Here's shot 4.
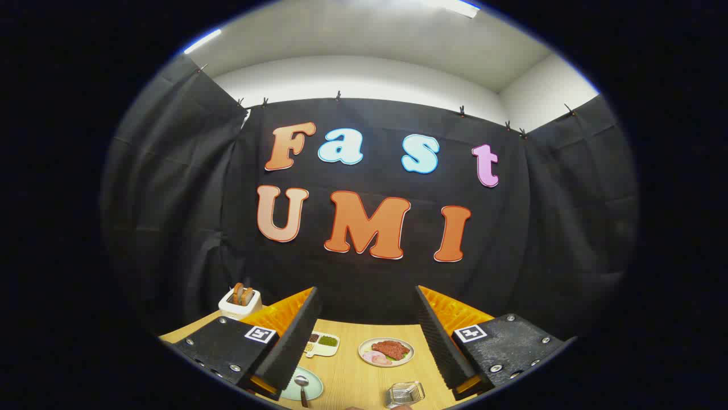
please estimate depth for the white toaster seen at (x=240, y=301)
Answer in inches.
17.8 in
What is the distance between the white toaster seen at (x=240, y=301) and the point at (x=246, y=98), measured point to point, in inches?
67.0 in
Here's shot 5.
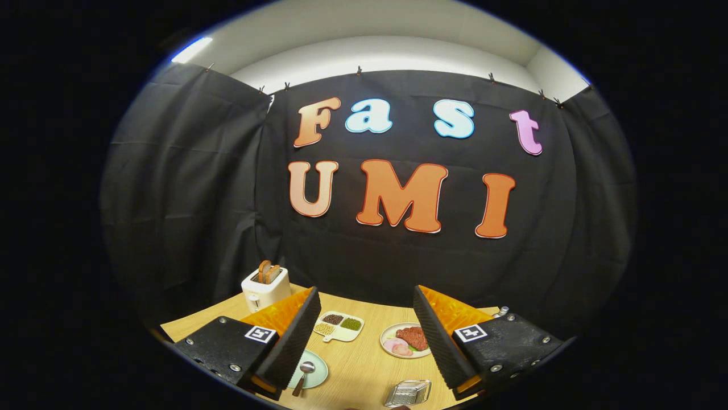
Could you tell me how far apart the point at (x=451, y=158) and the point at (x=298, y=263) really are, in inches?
39.1 in
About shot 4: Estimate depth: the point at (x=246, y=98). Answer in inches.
40.9 in
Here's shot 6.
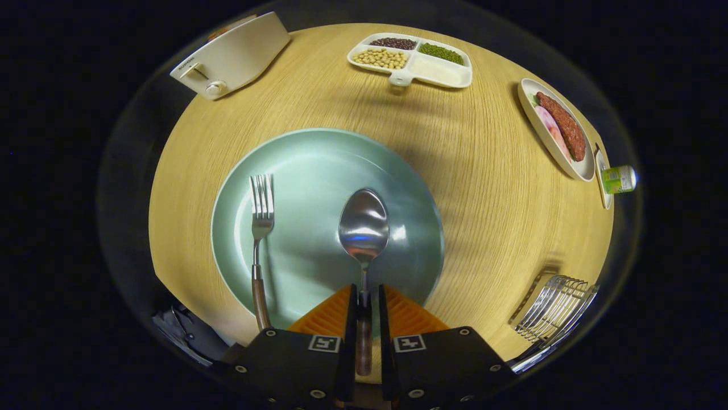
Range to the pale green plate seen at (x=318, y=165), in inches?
6.0 in
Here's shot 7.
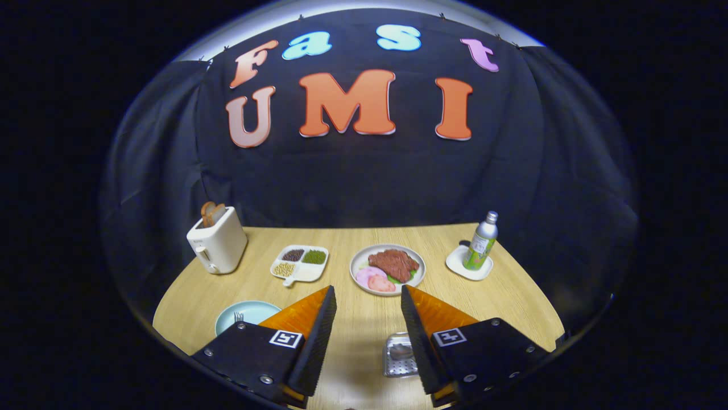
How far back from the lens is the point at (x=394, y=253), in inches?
20.4 in
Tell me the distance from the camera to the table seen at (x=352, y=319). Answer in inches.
13.4 in
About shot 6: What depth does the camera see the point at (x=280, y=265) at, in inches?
6.1 in
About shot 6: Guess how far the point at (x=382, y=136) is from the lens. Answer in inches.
6.3 in
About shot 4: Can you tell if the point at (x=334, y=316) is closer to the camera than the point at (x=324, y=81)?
yes
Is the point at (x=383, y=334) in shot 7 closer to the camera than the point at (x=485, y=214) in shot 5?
yes
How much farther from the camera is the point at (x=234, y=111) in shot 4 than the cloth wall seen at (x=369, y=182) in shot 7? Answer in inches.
6.8 in
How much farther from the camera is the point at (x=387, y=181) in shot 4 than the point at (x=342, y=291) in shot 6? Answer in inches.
28.6 in
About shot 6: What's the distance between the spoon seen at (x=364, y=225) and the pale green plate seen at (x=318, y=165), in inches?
2.8 in
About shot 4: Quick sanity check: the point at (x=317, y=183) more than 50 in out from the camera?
no
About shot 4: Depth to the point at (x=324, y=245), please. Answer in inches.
33.2 in
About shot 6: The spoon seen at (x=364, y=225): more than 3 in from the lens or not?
yes
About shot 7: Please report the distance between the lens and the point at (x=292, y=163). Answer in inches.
27.4 in
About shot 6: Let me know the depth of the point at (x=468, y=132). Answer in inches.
6.1 in
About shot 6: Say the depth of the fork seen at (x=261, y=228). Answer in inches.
6.0 in
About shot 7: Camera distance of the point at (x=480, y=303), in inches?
13.3 in
